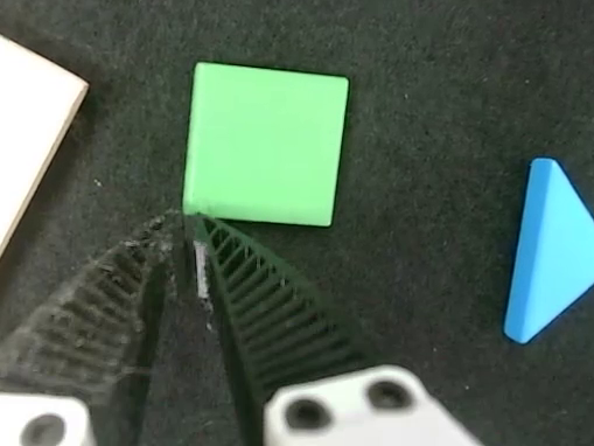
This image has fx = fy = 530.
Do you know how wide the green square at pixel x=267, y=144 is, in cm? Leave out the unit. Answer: 3.7
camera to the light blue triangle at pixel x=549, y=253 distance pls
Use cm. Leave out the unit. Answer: 13.6
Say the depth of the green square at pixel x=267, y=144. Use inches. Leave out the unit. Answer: 4.9
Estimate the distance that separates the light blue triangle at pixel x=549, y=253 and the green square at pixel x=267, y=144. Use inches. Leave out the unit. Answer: 3.1
